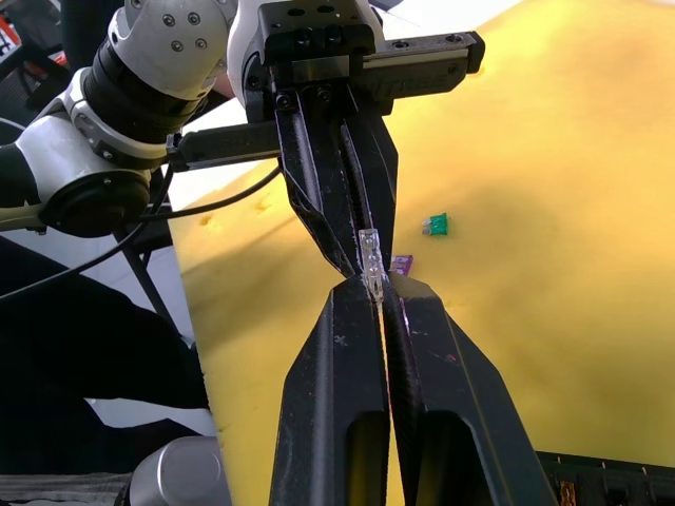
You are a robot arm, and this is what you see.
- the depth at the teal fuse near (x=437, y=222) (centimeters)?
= 28.5
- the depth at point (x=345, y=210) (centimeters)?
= 11.5
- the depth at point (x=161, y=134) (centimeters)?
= 24.2
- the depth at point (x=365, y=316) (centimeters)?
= 7.2
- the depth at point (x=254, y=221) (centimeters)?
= 37.7
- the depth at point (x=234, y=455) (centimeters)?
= 25.4
